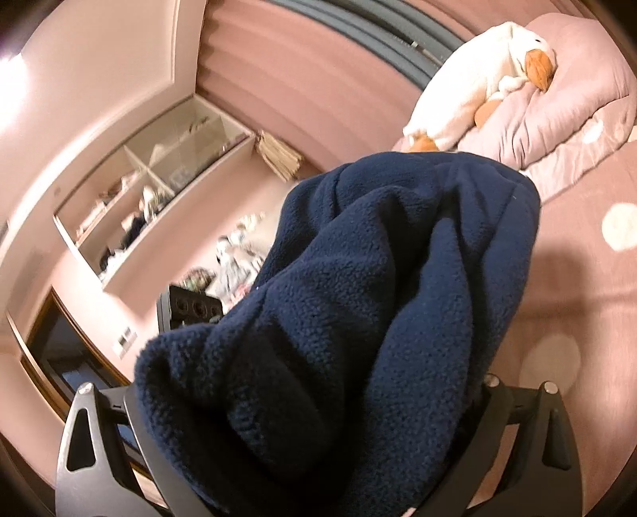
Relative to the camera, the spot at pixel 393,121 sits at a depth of 4 ft.
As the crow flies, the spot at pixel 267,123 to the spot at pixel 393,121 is 3 ft.
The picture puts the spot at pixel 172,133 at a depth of 5 ft.
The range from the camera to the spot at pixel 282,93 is 5 ft.
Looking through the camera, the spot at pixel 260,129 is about 6 ft away.
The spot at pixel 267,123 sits 5 ft from the camera.
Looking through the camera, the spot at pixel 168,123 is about 5 ft away.
